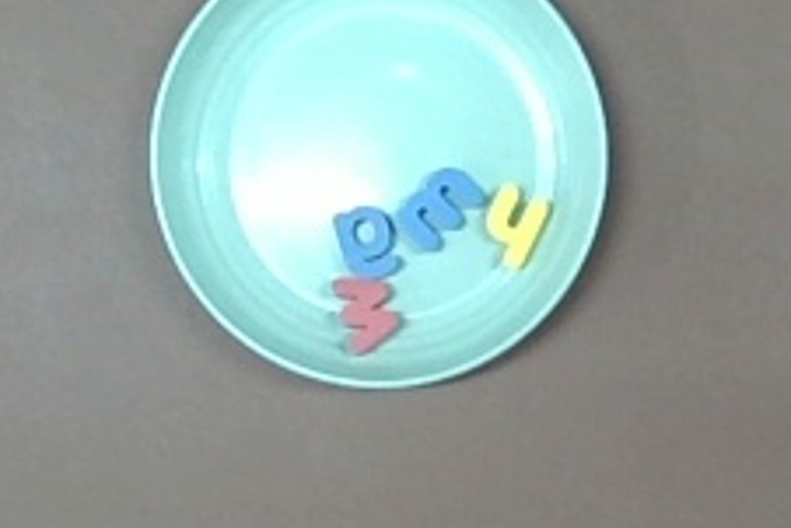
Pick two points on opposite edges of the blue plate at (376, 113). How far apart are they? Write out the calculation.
Physical size ~ 19.9 cm
Opposite edges: (152, 157), (607, 157)
Apparent size = 607 - 152 = 455 px
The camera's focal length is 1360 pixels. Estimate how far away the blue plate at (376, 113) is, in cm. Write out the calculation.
Distance = focal length * physical size / apparent size = 1360 * 19.9 / 455 = 59.5 cm
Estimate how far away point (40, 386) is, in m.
0.624
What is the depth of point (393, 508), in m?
0.629
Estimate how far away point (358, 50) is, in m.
0.605
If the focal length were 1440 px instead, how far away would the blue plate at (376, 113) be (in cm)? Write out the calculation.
Distance = focal length * physical size / apparent size = 1440 * 19.9 / 455 = 63.0 cm
